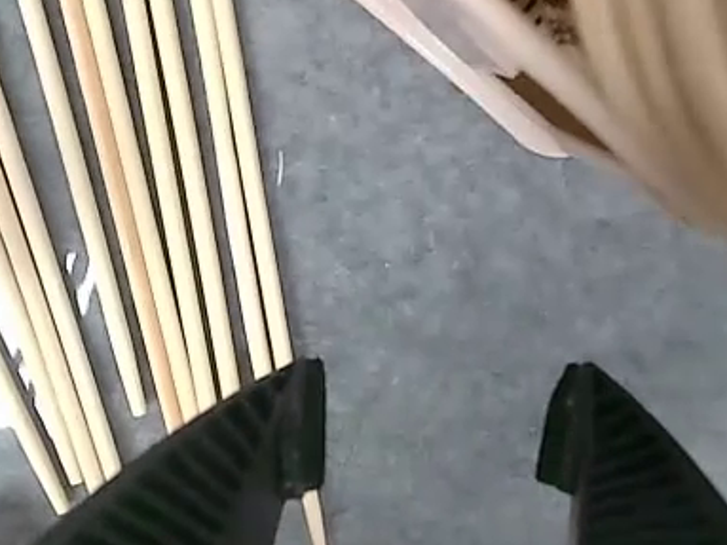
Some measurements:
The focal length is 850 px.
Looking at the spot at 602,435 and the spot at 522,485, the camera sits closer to the spot at 602,435.
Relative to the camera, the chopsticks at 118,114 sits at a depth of 236 mm.
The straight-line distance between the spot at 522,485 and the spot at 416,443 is 37 mm.
